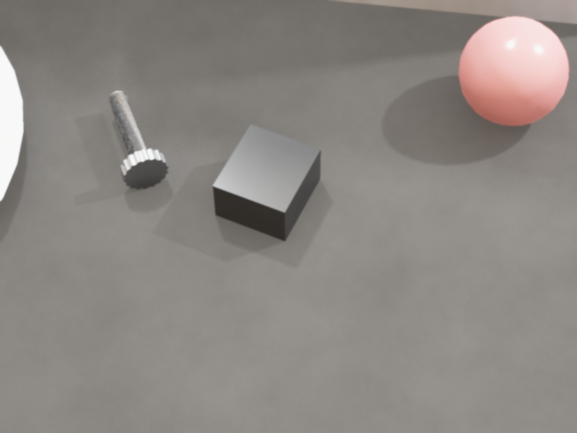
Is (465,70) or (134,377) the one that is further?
(465,70)

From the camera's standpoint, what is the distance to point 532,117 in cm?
70.0

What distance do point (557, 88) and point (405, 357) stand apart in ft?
0.535

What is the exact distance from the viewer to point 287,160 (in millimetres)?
681

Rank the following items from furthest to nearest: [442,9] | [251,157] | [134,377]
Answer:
[442,9], [251,157], [134,377]

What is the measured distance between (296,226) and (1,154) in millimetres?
157

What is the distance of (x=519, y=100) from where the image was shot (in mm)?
687

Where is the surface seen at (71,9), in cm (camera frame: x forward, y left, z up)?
(77.9, 12.5, 11.9)

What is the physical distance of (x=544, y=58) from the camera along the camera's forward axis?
684 millimetres

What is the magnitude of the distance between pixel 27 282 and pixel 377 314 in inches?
6.84

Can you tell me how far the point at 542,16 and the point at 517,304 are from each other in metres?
0.192

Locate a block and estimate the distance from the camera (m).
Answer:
(267, 182), 0.673 m

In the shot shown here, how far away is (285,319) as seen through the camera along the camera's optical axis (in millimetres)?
656

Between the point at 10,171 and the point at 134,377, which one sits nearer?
the point at 134,377

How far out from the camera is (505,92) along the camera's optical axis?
68.6cm

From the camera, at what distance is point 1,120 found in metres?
0.711

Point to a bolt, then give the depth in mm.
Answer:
[139,159], 684 mm

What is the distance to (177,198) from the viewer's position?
0.699 metres

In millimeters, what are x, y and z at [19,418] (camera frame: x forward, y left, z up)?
(626, 124, -93)
